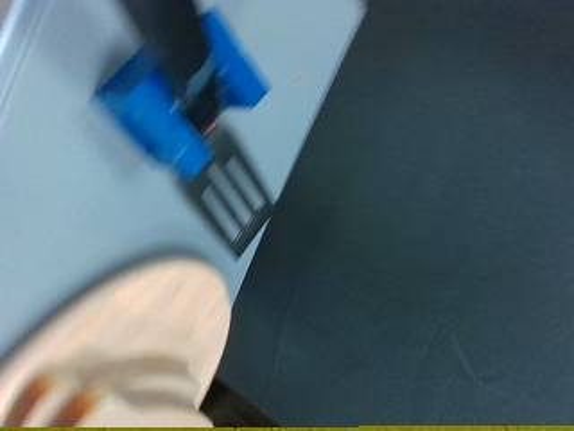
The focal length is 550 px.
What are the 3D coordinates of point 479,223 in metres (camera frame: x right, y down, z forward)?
(0.143, 0.008, 0.427)

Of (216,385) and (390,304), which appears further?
(390,304)

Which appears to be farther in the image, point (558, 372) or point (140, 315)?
point (558, 372)

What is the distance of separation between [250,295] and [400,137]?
0.206m

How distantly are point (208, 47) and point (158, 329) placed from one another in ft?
0.489

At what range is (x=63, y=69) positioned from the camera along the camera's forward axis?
21.7 centimetres

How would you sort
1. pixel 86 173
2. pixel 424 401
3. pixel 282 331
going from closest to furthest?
pixel 86 173 → pixel 424 401 → pixel 282 331

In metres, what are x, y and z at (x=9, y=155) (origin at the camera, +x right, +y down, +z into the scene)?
(-0.111, -0.022, 0.214)

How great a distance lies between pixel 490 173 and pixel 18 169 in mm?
340

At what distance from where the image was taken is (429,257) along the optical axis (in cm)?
44.1

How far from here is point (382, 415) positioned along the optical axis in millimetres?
436

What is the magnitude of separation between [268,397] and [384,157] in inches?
9.62

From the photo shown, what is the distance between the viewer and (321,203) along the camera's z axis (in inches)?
20.13

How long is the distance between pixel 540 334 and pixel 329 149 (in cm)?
24.3

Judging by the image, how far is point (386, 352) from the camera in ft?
1.449

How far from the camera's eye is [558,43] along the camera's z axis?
430mm

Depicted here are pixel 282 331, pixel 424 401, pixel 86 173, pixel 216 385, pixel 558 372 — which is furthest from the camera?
pixel 282 331

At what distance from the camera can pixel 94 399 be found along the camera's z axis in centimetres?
22.6

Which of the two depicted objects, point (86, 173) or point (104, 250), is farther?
point (104, 250)

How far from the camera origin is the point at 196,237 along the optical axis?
0.304 meters

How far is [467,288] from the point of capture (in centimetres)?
41.8

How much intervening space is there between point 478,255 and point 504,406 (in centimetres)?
10.8

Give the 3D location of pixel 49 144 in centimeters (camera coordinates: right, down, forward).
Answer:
(-10.0, -2.8, 22.4)
